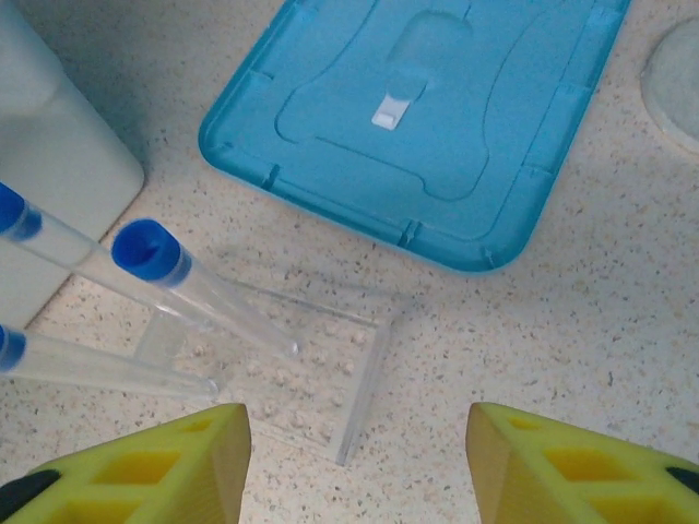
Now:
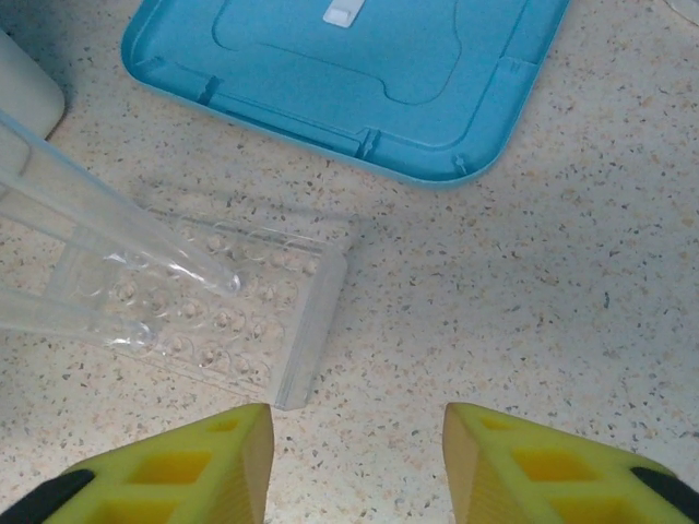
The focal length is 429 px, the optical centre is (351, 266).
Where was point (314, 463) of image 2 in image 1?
[358, 511]
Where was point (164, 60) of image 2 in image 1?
[232, 146]
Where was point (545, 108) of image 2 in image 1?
[559, 209]
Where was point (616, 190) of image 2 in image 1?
[618, 284]
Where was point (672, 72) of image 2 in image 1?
[663, 186]
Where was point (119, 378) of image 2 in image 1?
hidden
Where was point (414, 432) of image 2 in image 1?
[446, 488]
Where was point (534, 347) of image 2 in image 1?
[549, 417]
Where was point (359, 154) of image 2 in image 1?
[402, 242]
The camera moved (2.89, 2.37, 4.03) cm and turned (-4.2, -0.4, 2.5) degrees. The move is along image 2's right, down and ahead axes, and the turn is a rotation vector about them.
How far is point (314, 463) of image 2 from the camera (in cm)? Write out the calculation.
Match in image 1: (358, 511)
Lens distortion: small
With the camera's turn undone = (358, 511) rotated by (4.2, 0.4, -2.5) degrees = (370, 470)
Parallax in x = 370 - 314 = 56 px
Pixels from centre = 370 - 351 = 19 px
Depth = (focal length × move right - pixels from centre × move ahead) / parallax = (429 × 2.89 - 19 × 4.03) / 56 = (1239.81 - 76.57) / 56 = 1163.24 / 56 = 20.8 cm
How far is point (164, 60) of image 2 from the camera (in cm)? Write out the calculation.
Match in image 1: (232, 146)
Lens distortion: small
With the camera's turn undone = (232, 146) rotated by (4.2, 0.4, -2.5) degrees = (227, 117)
Parallax in x = 227 - 164 = 63 px
Pixels from centre = 227 - 351 = -124 px
Depth = (focal length × move right - pixels from centre × move ahead) / parallax = (429 × 2.89 - (-124) × 4.03) / 63 = (1239.81 - (-499.72)) / 63 = 1739.53 / 63 = 27.6 cm
